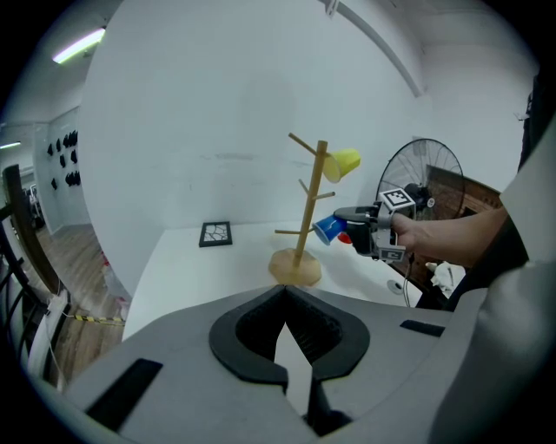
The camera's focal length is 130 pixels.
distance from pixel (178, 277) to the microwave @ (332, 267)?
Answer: No microwave in this image
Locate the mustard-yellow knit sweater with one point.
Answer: Not found
